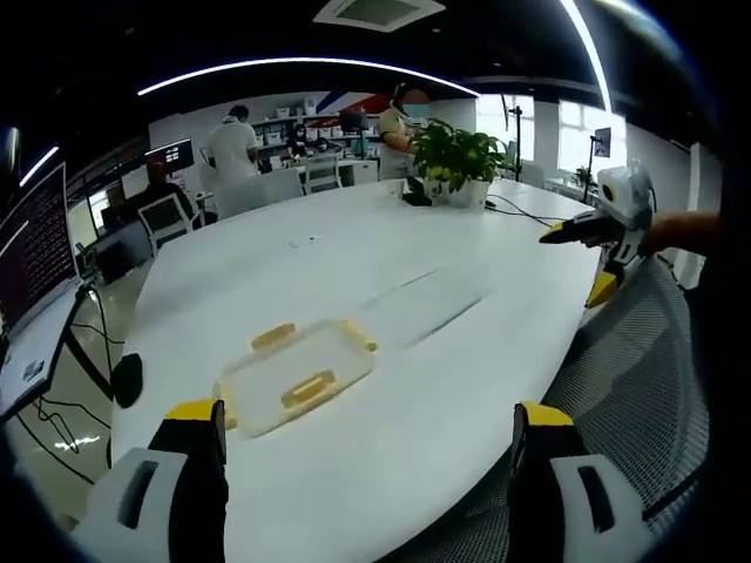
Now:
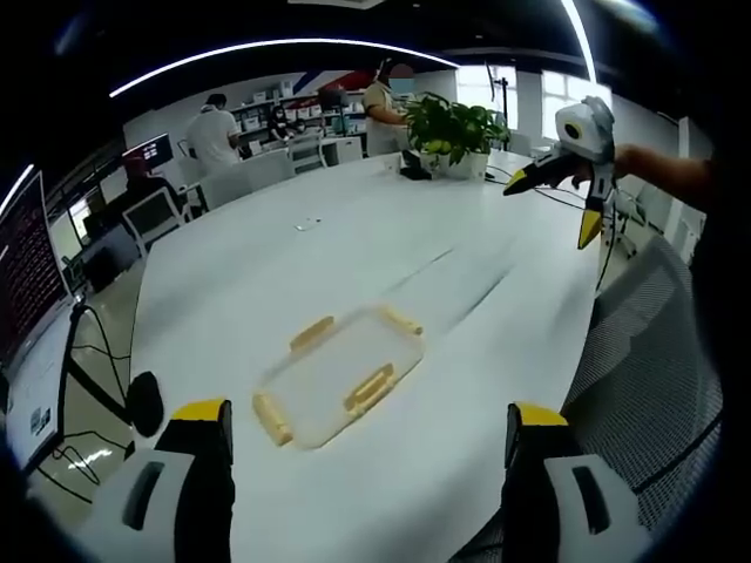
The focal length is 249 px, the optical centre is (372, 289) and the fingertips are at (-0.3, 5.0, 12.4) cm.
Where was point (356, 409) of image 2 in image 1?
[295, 408]
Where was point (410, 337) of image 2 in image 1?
[363, 352]
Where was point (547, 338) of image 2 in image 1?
[512, 362]
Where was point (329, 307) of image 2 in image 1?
[297, 317]
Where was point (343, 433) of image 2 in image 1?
[283, 427]
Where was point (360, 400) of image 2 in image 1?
[299, 400]
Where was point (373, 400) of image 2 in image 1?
[314, 402]
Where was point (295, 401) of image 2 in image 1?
[248, 394]
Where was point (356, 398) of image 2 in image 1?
[293, 396]
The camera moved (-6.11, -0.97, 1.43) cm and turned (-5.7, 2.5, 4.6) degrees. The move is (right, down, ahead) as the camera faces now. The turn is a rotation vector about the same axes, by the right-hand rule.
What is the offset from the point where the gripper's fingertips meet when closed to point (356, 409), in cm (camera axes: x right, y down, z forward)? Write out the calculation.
Same point in image 1: (295, 408)
Lens distortion: too large to triangulate
Depth ≈ 20.9 cm
Right of the camera ≈ -1.5 cm
Down from the camera ≈ 11.0 cm
From the fingertips = (right, down, depth) − fingertips = (-1.5, 11.0, 20.9) − (-0.3, 5.0, 12.4) = (-1.2, 6.0, 8.5) cm
Is that point where the fingertips would close? no
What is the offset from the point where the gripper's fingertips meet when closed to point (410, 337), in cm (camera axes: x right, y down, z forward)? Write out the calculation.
Same point in image 1: (363, 352)
Lens distortion: small
Without the rotation = (363, 352) rotated by (5.7, -2.5, -4.6) degrees = (356, 327)
Disparity in x = 356 − 410 = -54 px
Pixels from centre = 356 − 372 = -16 px
Depth = (focal length × move right − pixels from centre × move ahead) / disparity = (249 × (-6.11) − (-16) × 1.43) / (-54) = (-1521.39 − (-22.88)) / (-54) = -1498.51 / (-54) = 27.8 cm
Right of the camera = (x − centre x) × depth / focal length = (410 − 372) × 27.8 / 249 = 4.2 cm
Down from the camera = (y − centre y) × depth / focal length = (337 − 289) × 27.8 / 249 = 5.4 cm
From the fingertips = (right, down, depth) − fingertips = (4.2, 5.4, 27.8) − (-0.3, 5.0, 12.4) = (4.5, 0.4, 15.4) cm
Is that point where the fingertips would close? no
